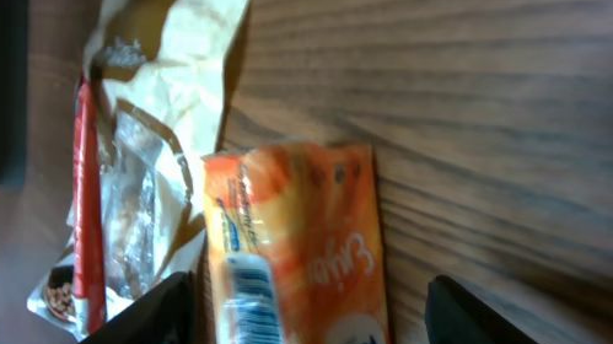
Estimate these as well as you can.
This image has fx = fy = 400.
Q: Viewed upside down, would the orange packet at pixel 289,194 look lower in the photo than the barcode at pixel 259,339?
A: Yes
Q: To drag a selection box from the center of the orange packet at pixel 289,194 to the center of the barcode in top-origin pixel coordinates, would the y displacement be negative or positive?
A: Positive
